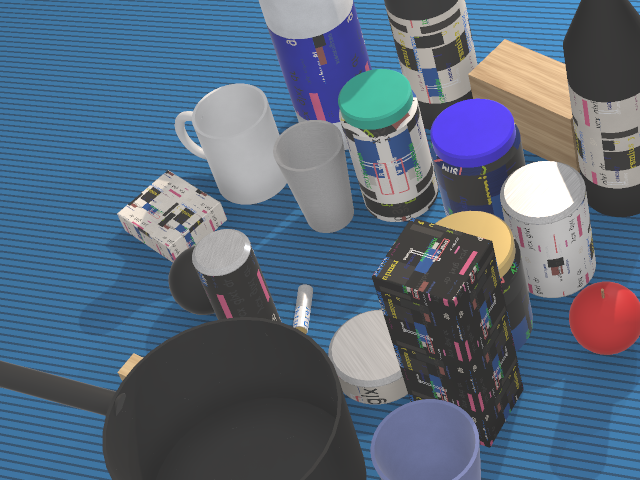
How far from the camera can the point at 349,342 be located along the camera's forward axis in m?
1.32

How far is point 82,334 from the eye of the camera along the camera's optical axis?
1450 millimetres

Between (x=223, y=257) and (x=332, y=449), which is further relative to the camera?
(x=223, y=257)

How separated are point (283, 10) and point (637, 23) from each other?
0.34m

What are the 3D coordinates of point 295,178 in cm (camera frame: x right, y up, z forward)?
(-2.3, 5.8, 139.9)

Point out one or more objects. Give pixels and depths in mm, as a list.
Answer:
- box [171,216]: 1489 mm
- battery [303,308]: 1390 mm

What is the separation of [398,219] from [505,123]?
174mm

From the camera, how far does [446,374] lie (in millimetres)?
1203

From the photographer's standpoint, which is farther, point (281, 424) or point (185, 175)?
point (185, 175)

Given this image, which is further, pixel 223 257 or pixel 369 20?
pixel 369 20

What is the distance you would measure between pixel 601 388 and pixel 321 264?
1.012ft

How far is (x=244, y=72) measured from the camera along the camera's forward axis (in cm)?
165.2

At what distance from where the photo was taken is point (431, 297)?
3.693ft

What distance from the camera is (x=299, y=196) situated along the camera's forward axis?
1.43m

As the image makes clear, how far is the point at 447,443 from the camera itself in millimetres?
1202

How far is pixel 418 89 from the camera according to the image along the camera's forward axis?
148.7cm

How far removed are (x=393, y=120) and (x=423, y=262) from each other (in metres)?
0.24

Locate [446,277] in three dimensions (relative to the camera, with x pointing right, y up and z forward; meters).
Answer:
(0.096, -0.028, 1.132)
